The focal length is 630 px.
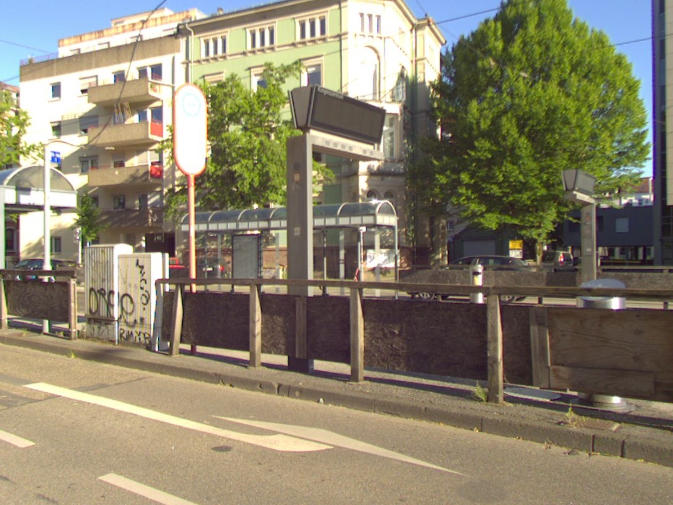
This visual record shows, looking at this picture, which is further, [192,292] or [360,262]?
[360,262]

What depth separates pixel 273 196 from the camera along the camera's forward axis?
30.3m

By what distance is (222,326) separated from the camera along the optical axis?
25.3 ft

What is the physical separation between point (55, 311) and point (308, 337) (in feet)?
16.4

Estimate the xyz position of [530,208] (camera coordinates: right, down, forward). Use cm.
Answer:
(1034, -229, 3571)

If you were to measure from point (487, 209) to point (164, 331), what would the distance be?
25106 mm

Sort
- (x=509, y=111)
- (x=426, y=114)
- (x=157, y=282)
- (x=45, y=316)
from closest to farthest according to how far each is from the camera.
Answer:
(x=157, y=282) → (x=45, y=316) → (x=509, y=111) → (x=426, y=114)

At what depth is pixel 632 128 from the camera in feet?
110

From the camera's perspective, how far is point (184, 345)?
8112 millimetres

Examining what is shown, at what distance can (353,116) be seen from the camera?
25.6 feet

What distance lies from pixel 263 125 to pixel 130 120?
13332 millimetres

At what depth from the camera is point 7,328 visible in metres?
11.0

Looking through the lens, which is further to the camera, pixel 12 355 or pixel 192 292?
pixel 12 355

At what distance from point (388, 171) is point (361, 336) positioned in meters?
29.6

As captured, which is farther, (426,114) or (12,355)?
(426,114)

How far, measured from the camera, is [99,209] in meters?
42.1

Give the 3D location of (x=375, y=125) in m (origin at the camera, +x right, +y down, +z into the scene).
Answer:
(0.49, -1.60, 8.25)

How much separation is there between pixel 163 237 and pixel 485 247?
25362 mm

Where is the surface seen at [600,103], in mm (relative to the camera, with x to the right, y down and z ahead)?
(12791, -7098, 32681)

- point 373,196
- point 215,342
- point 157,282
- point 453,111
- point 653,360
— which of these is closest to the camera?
point 653,360

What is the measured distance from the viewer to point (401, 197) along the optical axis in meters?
35.7

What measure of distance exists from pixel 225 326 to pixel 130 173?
34423mm

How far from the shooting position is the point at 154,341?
8.46 meters
